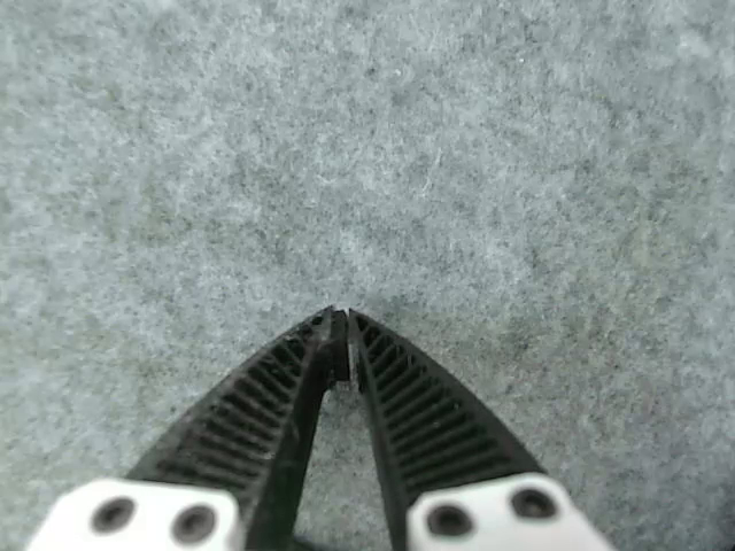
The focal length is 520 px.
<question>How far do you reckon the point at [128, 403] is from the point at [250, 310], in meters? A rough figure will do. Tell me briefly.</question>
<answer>As the crow flies, the point at [128, 403] to the point at [250, 310] is 0.04m.</answer>
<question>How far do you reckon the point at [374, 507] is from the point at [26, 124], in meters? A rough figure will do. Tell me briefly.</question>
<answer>As the crow flies, the point at [374, 507] to the point at [26, 124] is 0.13m.</answer>
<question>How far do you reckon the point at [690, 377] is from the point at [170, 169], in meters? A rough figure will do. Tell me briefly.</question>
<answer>As the crow flies, the point at [690, 377] to the point at [170, 169] is 0.15m.</answer>
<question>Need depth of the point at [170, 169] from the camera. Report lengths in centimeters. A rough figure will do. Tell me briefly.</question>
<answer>The distance between the lens and the point at [170, 169] is 13cm.</answer>
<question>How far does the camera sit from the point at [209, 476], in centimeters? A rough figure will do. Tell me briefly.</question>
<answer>The point at [209, 476] sits 8cm from the camera.</answer>
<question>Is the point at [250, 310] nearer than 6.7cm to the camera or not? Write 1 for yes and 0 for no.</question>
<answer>0</answer>
